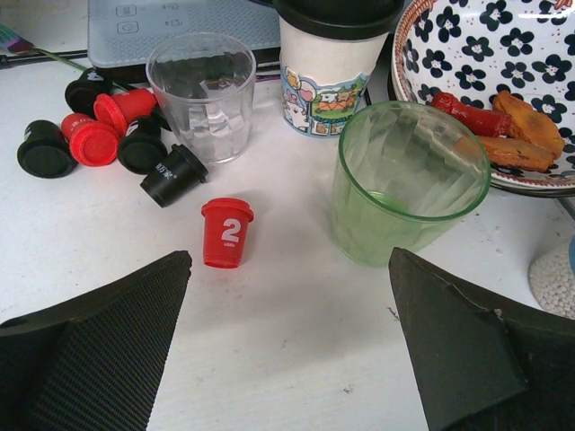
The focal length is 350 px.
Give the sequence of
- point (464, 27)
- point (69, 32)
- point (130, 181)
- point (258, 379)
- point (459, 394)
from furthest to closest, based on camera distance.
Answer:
point (69, 32) → point (464, 27) → point (130, 181) → point (258, 379) → point (459, 394)

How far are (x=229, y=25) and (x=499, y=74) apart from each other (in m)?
0.244

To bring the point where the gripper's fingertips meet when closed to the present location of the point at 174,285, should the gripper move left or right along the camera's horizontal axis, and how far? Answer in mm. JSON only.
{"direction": "left", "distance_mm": 39}

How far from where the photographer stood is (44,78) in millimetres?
332

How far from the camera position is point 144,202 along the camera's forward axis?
0.890 ft

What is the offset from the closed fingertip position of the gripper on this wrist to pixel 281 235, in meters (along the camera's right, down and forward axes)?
(-0.001, -0.005, 0.116)

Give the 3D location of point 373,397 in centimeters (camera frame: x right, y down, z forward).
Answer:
(5.1, 10.9, 21.3)

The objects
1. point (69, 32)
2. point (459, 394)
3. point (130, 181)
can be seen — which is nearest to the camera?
point (459, 394)

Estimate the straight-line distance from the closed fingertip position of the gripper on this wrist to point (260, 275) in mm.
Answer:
103

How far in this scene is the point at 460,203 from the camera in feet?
0.654

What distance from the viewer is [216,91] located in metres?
0.290

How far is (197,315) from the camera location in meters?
0.231

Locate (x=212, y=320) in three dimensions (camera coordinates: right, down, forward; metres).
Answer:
(-0.051, 0.067, 0.230)

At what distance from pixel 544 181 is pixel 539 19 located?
0.555 ft

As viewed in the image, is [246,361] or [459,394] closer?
[459,394]

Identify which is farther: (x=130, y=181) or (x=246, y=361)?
(x=130, y=181)

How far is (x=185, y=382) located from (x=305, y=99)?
0.217 meters

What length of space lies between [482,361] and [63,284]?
0.251 metres

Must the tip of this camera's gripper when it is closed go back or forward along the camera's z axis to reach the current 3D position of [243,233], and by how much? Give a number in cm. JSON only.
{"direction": "forward", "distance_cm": 9.1}

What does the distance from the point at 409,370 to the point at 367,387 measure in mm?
29

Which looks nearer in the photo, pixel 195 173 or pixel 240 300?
pixel 240 300

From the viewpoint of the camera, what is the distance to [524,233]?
281mm

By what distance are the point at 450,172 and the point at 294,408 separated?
172 millimetres

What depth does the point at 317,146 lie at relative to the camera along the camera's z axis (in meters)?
0.311

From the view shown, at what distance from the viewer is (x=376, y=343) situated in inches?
9.02

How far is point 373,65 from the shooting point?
10.20 inches

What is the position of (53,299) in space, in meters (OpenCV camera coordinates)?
(-0.156, 0.054, 0.230)
